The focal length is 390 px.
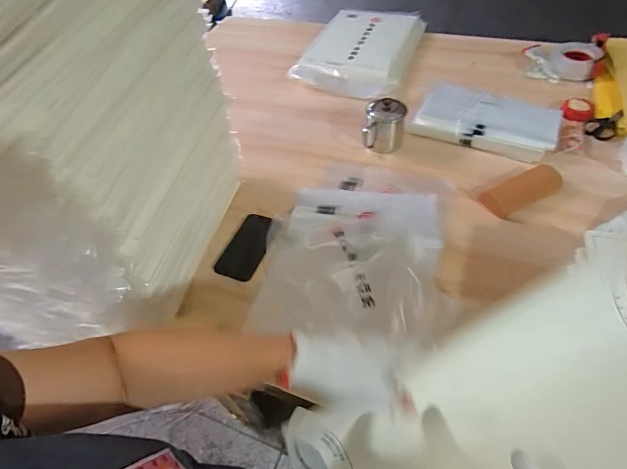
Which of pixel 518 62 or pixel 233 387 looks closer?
pixel 233 387

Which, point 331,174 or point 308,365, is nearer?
point 308,365

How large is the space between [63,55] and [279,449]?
127.3 centimetres

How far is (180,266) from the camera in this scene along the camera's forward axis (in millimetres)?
619

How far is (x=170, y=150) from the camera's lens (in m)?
0.542

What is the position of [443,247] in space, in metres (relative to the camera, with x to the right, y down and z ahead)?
(0.235, 0.024, 0.711)

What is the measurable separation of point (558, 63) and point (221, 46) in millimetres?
1035

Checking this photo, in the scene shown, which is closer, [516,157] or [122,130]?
[122,130]

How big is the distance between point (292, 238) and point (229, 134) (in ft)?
0.812

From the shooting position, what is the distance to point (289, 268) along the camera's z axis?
683 mm

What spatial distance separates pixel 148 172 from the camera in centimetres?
49.8

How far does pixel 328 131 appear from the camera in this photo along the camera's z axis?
975 millimetres

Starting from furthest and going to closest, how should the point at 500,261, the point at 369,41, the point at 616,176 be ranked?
the point at 369,41
the point at 616,176
the point at 500,261

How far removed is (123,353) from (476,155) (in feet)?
2.593

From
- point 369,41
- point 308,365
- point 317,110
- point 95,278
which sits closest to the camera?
point 308,365

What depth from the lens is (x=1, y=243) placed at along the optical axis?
321 mm

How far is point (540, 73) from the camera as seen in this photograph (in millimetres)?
1054

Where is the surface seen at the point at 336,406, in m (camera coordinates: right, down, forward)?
(0.021, 0.159, 0.362)

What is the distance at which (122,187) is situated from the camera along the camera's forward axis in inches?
17.89

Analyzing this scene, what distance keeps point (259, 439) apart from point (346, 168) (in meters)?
0.965

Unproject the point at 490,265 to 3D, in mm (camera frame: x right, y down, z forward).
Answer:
(314, 55, 698)

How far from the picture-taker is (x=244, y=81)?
1.121 metres

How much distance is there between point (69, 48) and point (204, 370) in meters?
0.326
